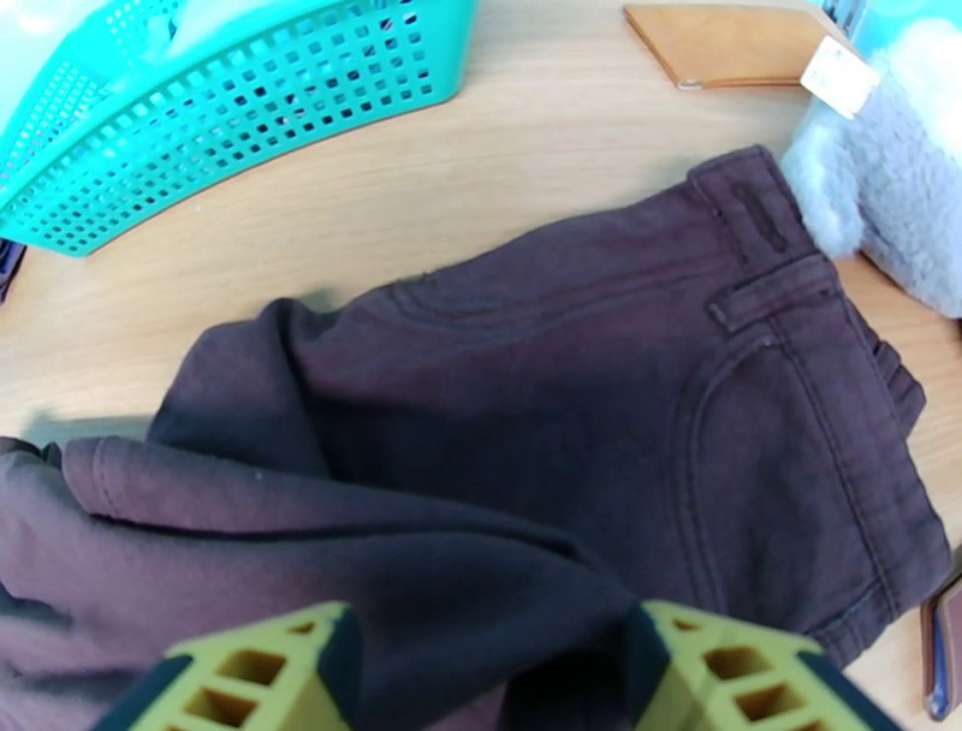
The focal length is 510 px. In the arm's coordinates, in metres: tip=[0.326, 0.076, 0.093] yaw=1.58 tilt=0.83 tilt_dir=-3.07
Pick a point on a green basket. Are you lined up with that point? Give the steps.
Green basket: pixel (101, 153)
Where the gripper would land, going straight down: (508, 620)
Gap right in the image ≈ -0.191 m
Gap up in the image ≈ 0.176 m
Image right, in the arm's axes = (cos(yaw), sin(yaw)) = (cos(1.58), sin(1.58)) = (-0.009, 1.000)
Image up, in the arm's axes = (-sin(yaw), cos(yaw)) = (-1.000, -0.009)
Move = gap right * image right + gap up * image up = -0.191 * (-0.009, 1.000) + 0.176 * (-1.000, -0.009) = (-0.174, -0.193) m
Target = tip + move = (0.326, 0.076) + (-0.174, -0.193) = (0.152, -0.117) m
Length of the move = sqrt((-0.174)^2 + (-0.193)^2) = 0.260 m
Lined up (within 0.02 m)? 0.260 >= 0.02, so no
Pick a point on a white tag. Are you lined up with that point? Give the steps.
White tag: pixel (836, 75)
Where the gripper would land, going straight down: (508, 620)
Gap right in the image ≈ 0.126 m
Gap up in the image ≈ 0.160 m
Image right, in the arm's axes = (cos(yaw), sin(yaw)) = (cos(1.58), sin(1.58)) = (-0.009, 1.000)
Image up, in the arm's axes = (-sin(yaw), cos(yaw)) = (-1.000, -0.009)
Move = gap right * image right + gap up * image up = 0.126 * (-0.009, 1.000) + 0.160 * (-1.000, -0.009) = (-0.161, 0.125) m
Target = tip + move = (0.326, 0.076) + (-0.161, 0.125) = (0.165, 0.201) m
Length of the move = sqrt((-0.161)^2 + 0.125^2) = 0.204 m
Lined up (within 0.02 m)? 0.204 >= 0.02, so no
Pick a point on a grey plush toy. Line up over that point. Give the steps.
Grey plush toy: pixel (873, 178)
Where the gripper would land, going straight down: (508, 620)
Gap right in the image ≈ 0.143 m
Gap up in the image ≈ 0.132 m
Image right, in the arm's axes = (cos(yaw), sin(yaw)) = (cos(1.58), sin(1.58)) = (-0.009, 1.000)
Image up, in the arm's axes = (-sin(yaw), cos(yaw)) = (-1.000, -0.009)
Move = gap right * image right + gap up * image up = 0.143 * (-0.009, 1.000) + 0.132 * (-1.000, -0.009) = (-0.133, 0.142) m
Target = tip + move = (0.326, 0.076) + (-0.133, 0.142) = (0.193, 0.218) m
Length of the move = sqrt((-0.133)^2 + 0.142^2) = 0.195 m
Lined up to begin with (within 0.02 m)? 0.195 >= 0.02, so no
